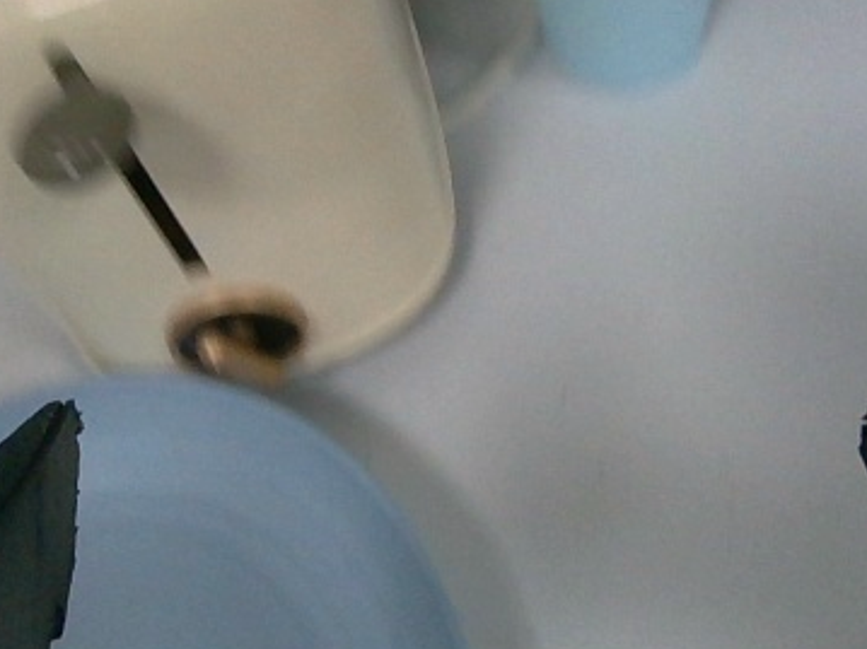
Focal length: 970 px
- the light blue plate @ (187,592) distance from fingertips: 7.6in
